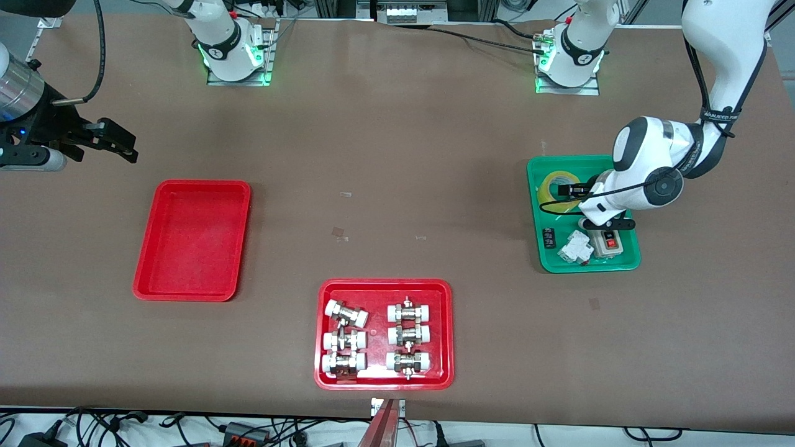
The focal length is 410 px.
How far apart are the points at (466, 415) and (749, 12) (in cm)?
92.4
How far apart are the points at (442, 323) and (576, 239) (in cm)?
41.8
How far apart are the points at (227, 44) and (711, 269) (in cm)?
146.9
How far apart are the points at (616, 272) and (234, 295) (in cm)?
99.6
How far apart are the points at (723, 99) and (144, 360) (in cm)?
134.9
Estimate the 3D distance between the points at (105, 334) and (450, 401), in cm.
87.7
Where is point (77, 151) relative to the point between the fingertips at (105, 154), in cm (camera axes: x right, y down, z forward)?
-4.2, -0.4, -0.6
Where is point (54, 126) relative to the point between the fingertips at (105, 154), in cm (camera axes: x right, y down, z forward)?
2.8, -1.5, -13.4
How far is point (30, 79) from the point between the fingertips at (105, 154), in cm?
20.2
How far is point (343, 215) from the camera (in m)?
1.13
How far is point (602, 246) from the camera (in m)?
1.04
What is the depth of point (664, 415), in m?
0.96
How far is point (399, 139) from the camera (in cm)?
120.4
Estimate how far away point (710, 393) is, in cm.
97.7
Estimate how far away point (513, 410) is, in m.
0.97
